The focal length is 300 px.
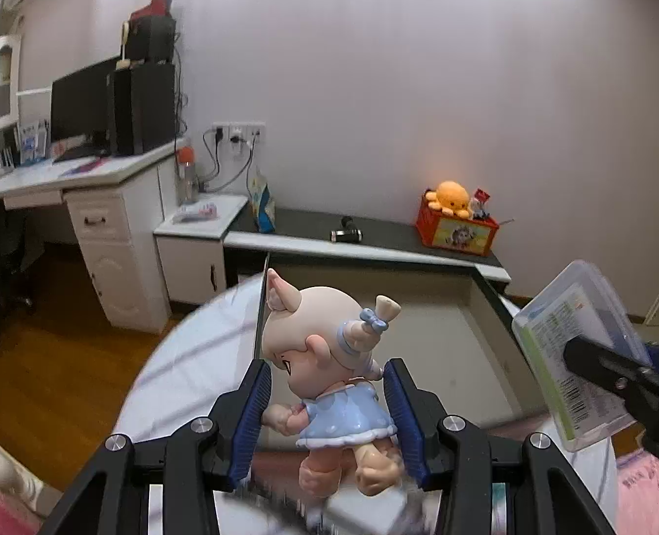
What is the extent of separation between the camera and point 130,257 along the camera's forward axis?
3.050 ft

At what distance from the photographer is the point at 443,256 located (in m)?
1.172

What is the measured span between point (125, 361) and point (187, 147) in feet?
3.100

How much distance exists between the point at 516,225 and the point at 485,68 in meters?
0.818

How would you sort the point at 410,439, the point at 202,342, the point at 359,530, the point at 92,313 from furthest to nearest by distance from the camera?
the point at 92,313 > the point at 202,342 > the point at 359,530 > the point at 410,439

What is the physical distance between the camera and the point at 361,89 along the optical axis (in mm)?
1097

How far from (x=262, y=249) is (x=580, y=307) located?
1.043 meters

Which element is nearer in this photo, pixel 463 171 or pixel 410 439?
pixel 410 439

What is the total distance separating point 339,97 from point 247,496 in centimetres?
129.7

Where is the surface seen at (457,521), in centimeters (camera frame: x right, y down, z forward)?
(2.6, 5.0, 4.0)

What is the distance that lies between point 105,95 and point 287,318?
1.490 metres

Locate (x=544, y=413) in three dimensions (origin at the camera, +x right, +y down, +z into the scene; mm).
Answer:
(197, 127, 198)

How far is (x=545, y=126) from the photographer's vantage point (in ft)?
3.556

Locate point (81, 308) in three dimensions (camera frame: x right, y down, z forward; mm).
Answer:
(-1298, 187, 1178)

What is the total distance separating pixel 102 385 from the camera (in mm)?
872

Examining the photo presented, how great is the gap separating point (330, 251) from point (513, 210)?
39.91 inches

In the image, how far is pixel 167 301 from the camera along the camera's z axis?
121.0 centimetres

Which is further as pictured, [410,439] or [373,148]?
[373,148]

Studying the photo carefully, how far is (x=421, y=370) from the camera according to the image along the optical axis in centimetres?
29.3

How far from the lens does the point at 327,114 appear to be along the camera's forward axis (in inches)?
45.68

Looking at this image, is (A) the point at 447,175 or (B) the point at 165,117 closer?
(B) the point at 165,117

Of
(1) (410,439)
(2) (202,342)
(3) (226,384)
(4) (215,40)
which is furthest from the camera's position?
(4) (215,40)

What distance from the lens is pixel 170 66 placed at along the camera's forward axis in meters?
0.911
